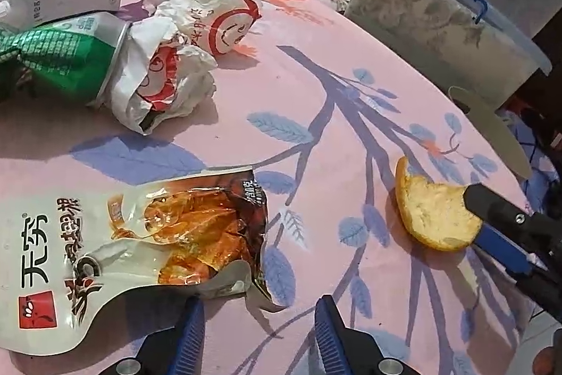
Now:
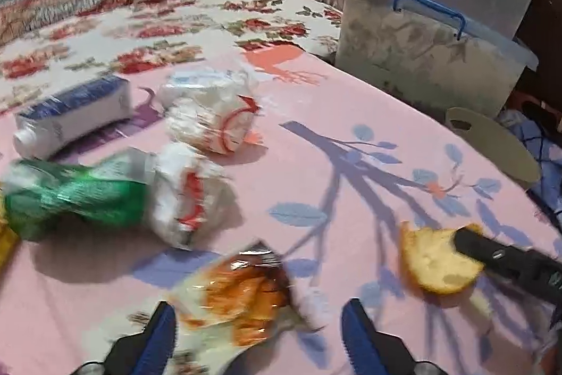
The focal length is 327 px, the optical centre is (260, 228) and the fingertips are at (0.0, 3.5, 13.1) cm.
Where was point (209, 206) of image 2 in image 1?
[182, 89]
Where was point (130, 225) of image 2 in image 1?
[86, 96]
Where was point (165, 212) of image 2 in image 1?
[128, 84]
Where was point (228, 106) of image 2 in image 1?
[227, 4]
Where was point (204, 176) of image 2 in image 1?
[184, 54]
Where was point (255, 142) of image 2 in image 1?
[247, 54]
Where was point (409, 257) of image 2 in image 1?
[403, 197]
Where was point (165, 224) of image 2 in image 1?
[125, 98]
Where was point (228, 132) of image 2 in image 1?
[220, 30]
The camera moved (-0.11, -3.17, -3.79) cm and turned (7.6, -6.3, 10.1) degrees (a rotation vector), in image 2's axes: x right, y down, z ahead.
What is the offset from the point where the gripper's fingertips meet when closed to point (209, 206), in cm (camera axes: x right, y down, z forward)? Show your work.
Match in image 1: (182, 89)
Lens distortion: too large to triangulate
Depth by eye ≈ 21.5 cm
Right of the camera = (x - centre x) · depth / focal length = (209 - 260) · 21.5 / 327 = -3.4 cm
Down from the camera = (y - centre y) · depth / focal length = (206 - 228) · 21.5 / 327 = -1.4 cm
From the fingertips = (right, down, depth) - fingertips = (-3.4, -1.4, 21.5) - (0.0, 3.5, 13.1) = (-3.4, -4.9, 8.4) cm
Would closing now pinch that exact spot? no
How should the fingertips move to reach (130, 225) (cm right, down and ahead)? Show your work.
Match in image 1: (86, 96)
Lens distortion: too large to triangulate
Depth by eye ≈ 19.3 cm
Right of the camera ≈ -8.1 cm
Down from the camera ≈ -0.2 cm
From the fingertips = (right, down, depth) - fingertips = (-8.1, -0.2, 19.3) - (0.0, 3.5, 13.1) = (-8.1, -3.7, 6.2) cm
Would closing now pinch that exact spot? no
